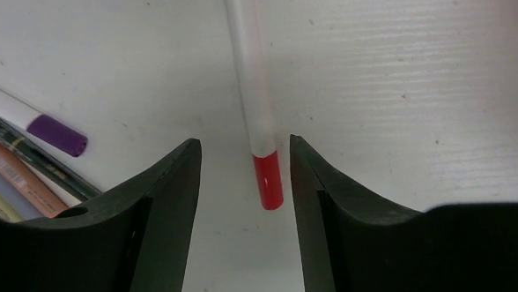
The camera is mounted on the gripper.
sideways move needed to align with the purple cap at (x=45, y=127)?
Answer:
Best guess: 0.113 meters left.
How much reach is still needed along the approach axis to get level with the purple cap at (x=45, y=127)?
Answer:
Approximately 0.031 meters.
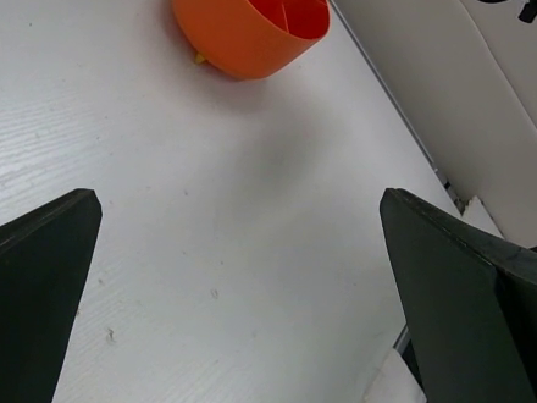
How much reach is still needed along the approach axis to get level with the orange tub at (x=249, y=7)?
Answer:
Approximately 0.278 meters.
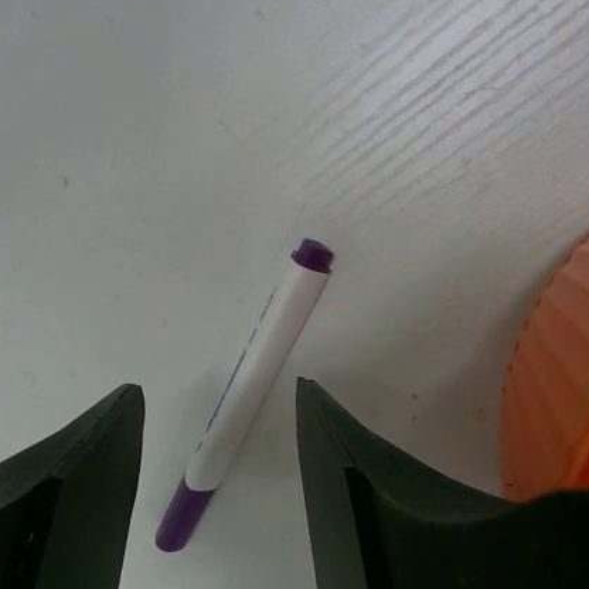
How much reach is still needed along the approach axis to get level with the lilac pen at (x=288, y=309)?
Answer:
Approximately 0.036 meters.
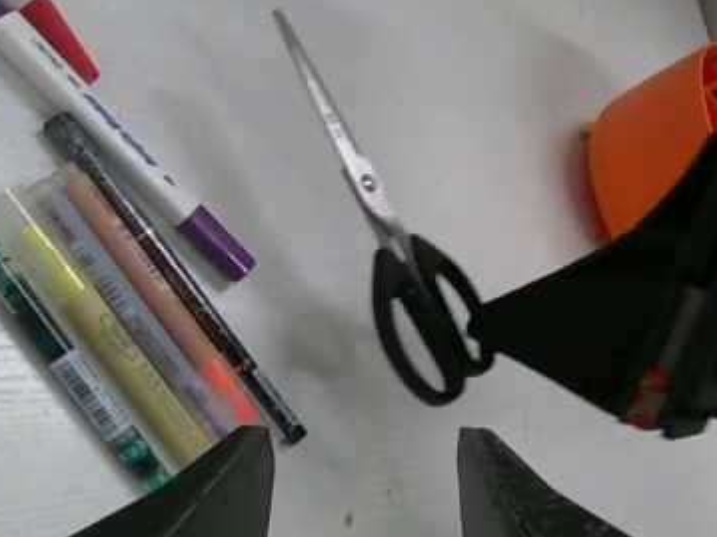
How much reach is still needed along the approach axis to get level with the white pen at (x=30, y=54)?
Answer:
Approximately 0.158 meters.
